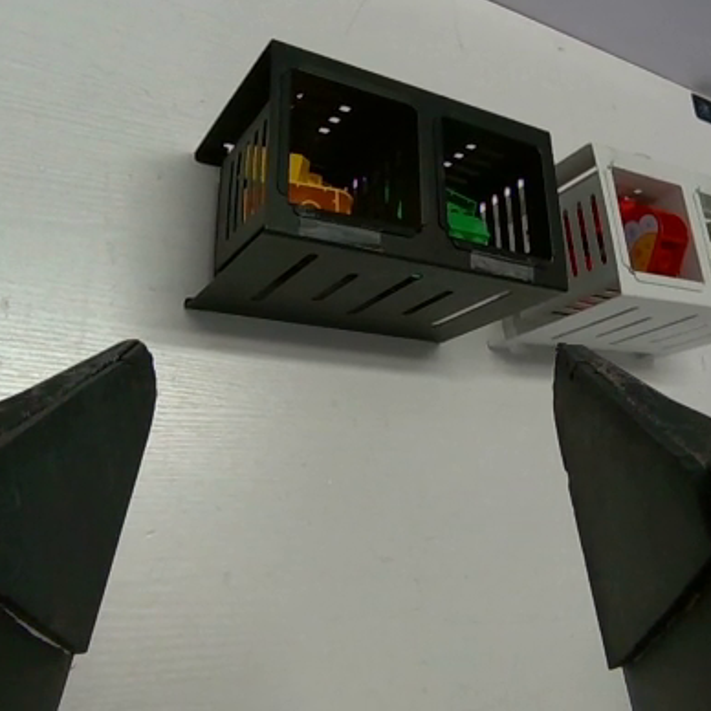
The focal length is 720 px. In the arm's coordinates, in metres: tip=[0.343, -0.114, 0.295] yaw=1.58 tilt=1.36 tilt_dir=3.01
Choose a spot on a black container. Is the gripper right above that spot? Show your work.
Black container: pixel (356, 198)
Spot straight below the gripper: (76, 504)
Offset right in the picture ≈ 0.123 m
Offset up in the picture ≈ 0.185 m
Picture right, in the arm's axes = (cos(yaw), sin(yaw)) = (cos(1.58), sin(1.58)) = (-0.009, 1.000)
Picture up, in the arm's axes = (-sin(yaw), cos(yaw)) = (-1.000, -0.009)
Move = offset right * picture right + offset up * picture up = 0.123 * (-0.009, 1.000) + 0.185 * (-1.000, -0.009) = (-0.186, 0.121) m
New position = tip + move = (0.343, -0.114) + (-0.186, 0.121) = (0.157, 0.007) m
Distance to move = sqrt((-0.186)^2 + 0.121^2) = 0.222 m
Lined up (within 0.02 m)? 0.222 >= 0.02, so no
